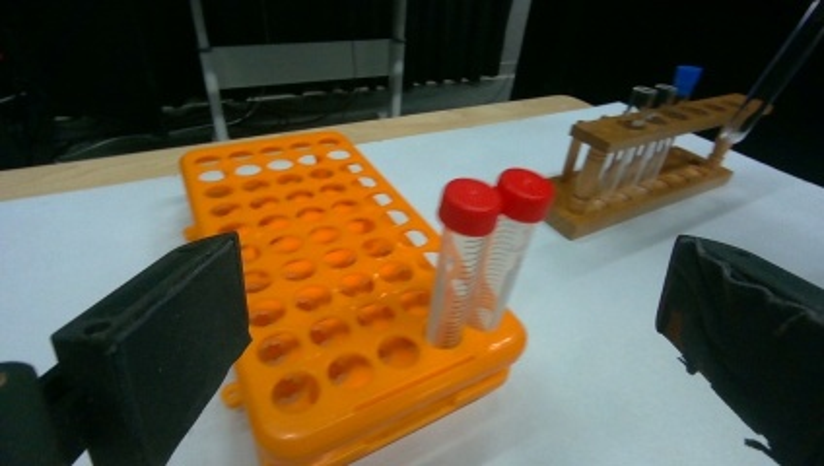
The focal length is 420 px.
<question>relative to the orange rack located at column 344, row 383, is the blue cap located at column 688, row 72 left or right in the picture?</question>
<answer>Right.</answer>
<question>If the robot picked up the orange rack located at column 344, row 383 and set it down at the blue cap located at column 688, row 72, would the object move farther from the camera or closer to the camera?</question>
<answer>Farther.</answer>
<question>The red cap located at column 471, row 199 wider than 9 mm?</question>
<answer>Yes.</answer>
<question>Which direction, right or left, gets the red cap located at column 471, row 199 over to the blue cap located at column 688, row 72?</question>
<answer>Right.</answer>
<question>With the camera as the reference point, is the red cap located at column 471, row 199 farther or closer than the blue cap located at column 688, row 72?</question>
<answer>Closer.</answer>
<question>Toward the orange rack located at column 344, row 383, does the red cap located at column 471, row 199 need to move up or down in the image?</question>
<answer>Down.</answer>
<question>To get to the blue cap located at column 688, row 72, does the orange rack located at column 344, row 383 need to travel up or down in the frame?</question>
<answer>Up.</answer>
